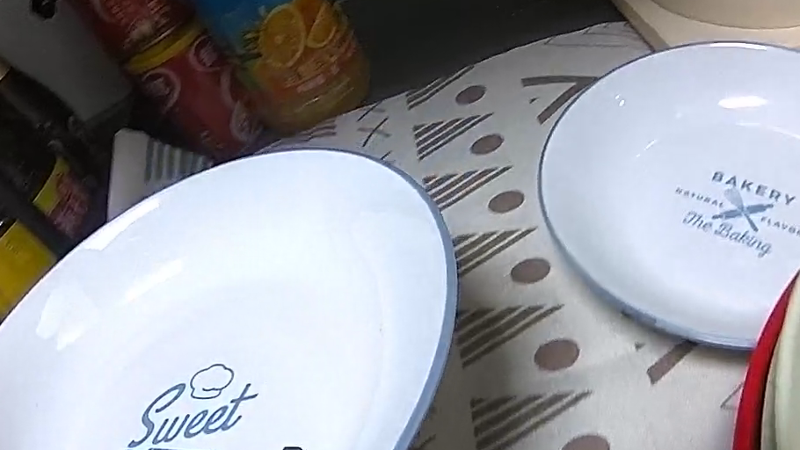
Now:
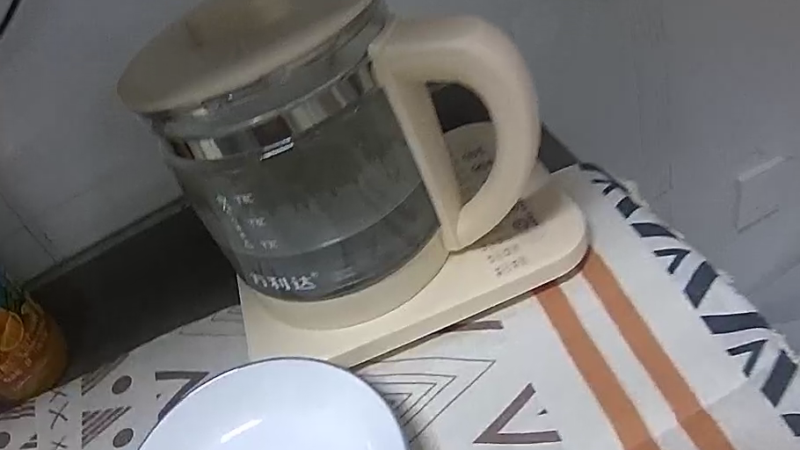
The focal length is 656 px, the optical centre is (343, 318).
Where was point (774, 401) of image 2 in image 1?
out of view
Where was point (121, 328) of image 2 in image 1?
[453, 46]
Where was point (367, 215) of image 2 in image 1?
out of view
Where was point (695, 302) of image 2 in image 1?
out of view
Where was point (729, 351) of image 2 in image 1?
out of view
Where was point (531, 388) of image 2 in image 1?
out of view
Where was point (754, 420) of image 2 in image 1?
out of view
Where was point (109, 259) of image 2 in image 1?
out of view
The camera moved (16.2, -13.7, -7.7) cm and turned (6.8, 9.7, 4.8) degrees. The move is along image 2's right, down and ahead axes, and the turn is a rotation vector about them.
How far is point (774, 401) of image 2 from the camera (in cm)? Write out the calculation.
In image 1: out of view, so can't triangulate
Estimated depth ≈ 27.5 cm
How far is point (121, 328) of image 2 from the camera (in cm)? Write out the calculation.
In image 1: (453, 46)
Lens distortion: too large to triangulate
Estimated depth ≈ 49.2 cm
